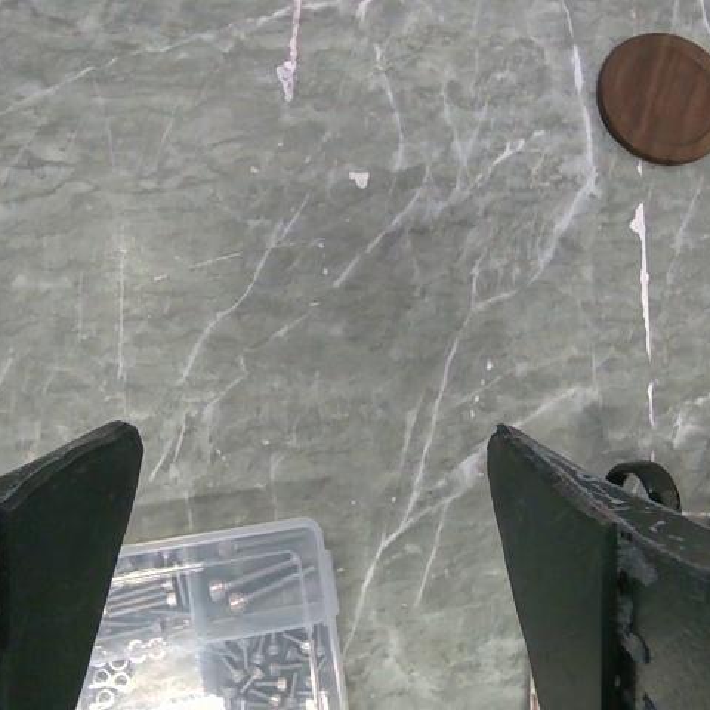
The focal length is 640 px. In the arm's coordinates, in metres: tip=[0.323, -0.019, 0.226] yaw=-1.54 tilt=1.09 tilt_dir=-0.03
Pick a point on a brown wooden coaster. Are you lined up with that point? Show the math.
Brown wooden coaster: at (666, 102)
Going straight down, the gripper lands at: (284, 465)
Error right in the picture ~ 0.239 m
Error up in the picture ~ 0.233 m
Picture right, in the arm's axes = (cos(yaw), sin(yaw)) = (cos(-1.54), sin(-1.54)) = (0.031, -1.000)
Picture up, in the arm's axes = (-sin(yaw), cos(yaw)) = (1.000, 0.031)
Move = error right * picture right + error up * picture up = 0.239 * (0.031, -1.000) + 0.233 * (1.000, 0.031) = (0.240, -0.232) m
Target = tip + move = (0.323, -0.019) + (0.240, -0.232) = (0.563, -0.251) m
Distance to move = sqrt(0.240**2 + (-0.232)**2) = 0.334 m
Lined up (within 0.02 m)? 0.334 >= 0.02, so no
